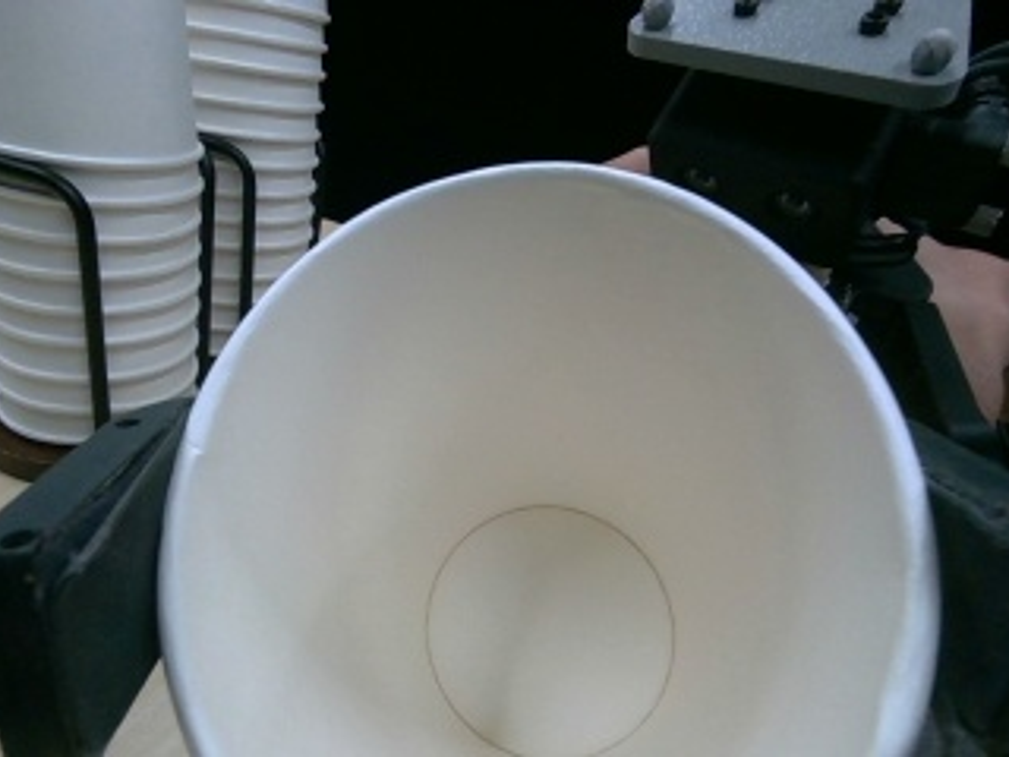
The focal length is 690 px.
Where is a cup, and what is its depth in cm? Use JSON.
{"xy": [550, 474], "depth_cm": 11.9}
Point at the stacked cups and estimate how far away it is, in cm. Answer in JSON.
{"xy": [64, 238], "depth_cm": 24.5}
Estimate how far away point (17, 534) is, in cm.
6.2
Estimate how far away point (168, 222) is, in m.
0.268
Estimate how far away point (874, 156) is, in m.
0.124
